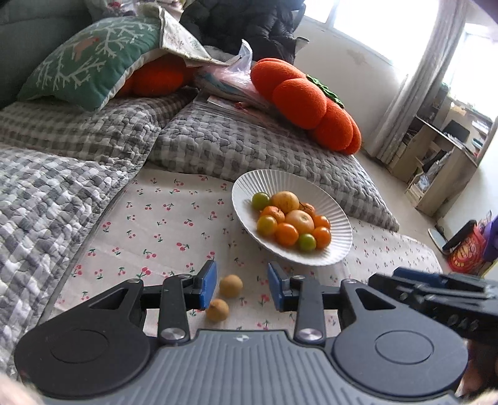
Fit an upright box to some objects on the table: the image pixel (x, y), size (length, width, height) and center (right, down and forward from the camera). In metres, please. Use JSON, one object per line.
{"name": "brown round fruit", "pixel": [231, 286], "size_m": [0.026, 0.021, 0.022], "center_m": [-0.022, 0.101, 0.262]}

